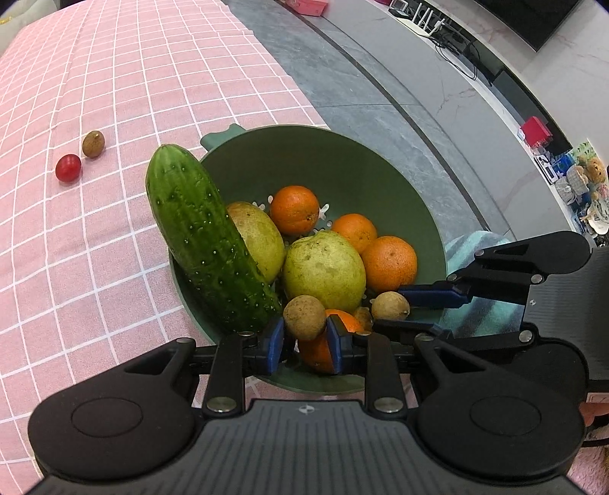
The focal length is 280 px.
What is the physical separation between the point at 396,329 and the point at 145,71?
436mm

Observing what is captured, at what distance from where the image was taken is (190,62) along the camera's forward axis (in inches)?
12.74

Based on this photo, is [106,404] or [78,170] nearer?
[106,404]

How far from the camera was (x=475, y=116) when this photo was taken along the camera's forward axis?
1032mm

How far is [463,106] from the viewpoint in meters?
1.061

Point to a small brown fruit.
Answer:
[364, 317]

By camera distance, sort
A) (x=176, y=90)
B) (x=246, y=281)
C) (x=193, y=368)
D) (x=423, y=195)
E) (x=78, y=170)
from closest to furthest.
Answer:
(x=193, y=368) → (x=246, y=281) → (x=78, y=170) → (x=176, y=90) → (x=423, y=195)

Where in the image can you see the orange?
(324, 343)

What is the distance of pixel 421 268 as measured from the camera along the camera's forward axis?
218 millimetres

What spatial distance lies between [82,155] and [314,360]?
1.000 ft

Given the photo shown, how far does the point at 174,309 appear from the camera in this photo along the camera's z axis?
0.670 feet

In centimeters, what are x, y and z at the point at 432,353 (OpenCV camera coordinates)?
(4.2, 3.3, 8.3)

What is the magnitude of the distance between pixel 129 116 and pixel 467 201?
1185 millimetres

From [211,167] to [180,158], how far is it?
0.072 metres

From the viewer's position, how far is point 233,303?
0.146m

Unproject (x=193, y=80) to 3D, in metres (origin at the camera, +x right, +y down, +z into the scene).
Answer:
(-0.151, -0.233, 0.308)

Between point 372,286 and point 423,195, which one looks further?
point 423,195

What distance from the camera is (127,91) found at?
0.889ft

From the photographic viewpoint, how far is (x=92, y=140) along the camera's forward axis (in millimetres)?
210
